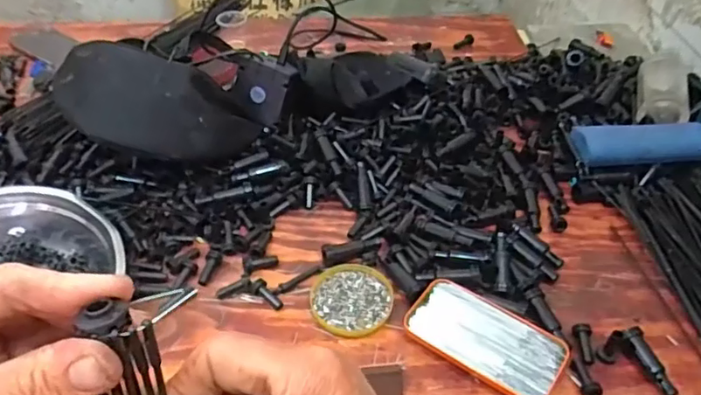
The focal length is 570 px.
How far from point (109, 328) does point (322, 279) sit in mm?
404

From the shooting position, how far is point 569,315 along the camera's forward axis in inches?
22.72

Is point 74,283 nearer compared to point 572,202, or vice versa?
point 74,283

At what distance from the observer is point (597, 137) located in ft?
2.33

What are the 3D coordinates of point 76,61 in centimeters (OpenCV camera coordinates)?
(-33.2, -16.5, 69.1)

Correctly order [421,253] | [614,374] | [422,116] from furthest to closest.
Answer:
1. [422,116]
2. [421,253]
3. [614,374]

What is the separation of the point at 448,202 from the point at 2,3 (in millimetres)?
1889

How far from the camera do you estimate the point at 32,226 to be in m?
0.62

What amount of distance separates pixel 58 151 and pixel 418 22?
68.3 cm

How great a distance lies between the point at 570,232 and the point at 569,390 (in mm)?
205

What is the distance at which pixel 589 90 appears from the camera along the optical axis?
832 mm

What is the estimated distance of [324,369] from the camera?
217 mm

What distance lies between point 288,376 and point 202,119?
0.53 metres

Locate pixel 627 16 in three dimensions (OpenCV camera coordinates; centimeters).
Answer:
(53.5, -35.1, 110.3)

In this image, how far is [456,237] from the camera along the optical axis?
2.055ft

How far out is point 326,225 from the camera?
2.224ft

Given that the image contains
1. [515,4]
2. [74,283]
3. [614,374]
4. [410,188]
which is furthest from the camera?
[515,4]

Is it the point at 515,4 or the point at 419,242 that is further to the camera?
the point at 515,4

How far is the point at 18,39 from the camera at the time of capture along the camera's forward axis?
1.00m

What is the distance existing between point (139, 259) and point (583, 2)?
114.5 cm

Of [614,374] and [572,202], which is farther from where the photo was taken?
[572,202]

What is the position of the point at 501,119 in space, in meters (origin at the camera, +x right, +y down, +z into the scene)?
(0.215, -0.111, 0.813)

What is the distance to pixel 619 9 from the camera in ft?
3.71
